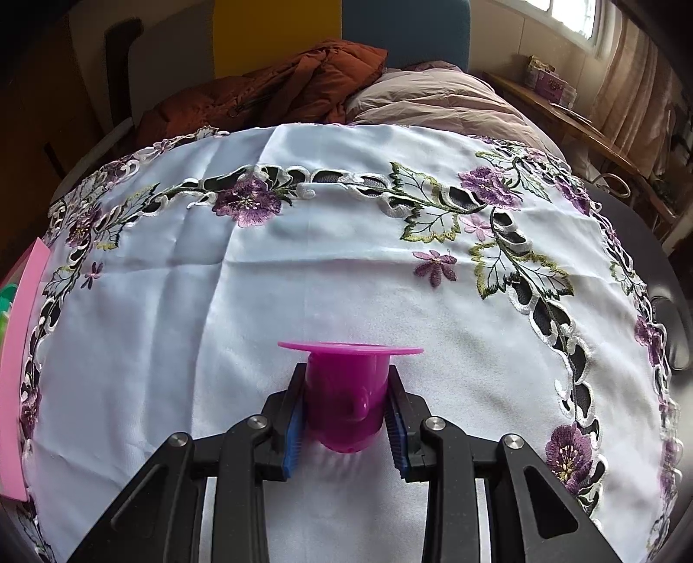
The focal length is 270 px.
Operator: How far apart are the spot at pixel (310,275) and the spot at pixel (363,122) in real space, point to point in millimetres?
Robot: 348
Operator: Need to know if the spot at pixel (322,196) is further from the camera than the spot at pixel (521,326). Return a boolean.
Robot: True
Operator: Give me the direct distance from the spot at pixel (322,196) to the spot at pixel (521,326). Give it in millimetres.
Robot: 162
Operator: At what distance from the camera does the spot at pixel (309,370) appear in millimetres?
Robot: 101
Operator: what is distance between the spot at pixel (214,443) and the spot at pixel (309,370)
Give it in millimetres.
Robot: 46
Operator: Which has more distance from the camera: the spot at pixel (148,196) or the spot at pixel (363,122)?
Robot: spot at pixel (363,122)
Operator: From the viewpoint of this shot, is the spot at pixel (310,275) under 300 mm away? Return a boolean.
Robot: True
